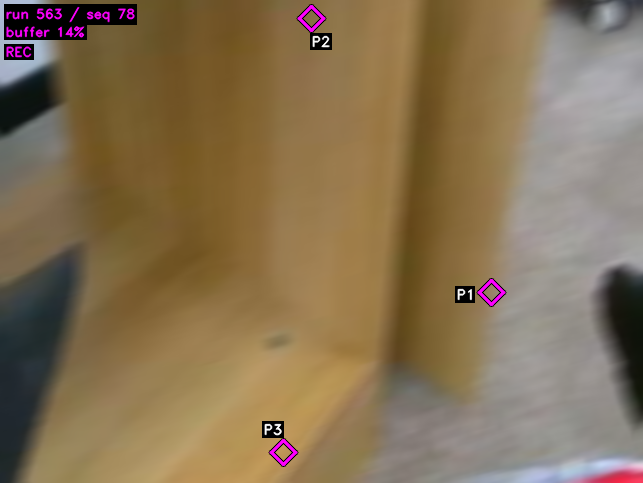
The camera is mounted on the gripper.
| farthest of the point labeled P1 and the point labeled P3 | point labeled P1 |
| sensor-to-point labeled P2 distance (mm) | 437 |
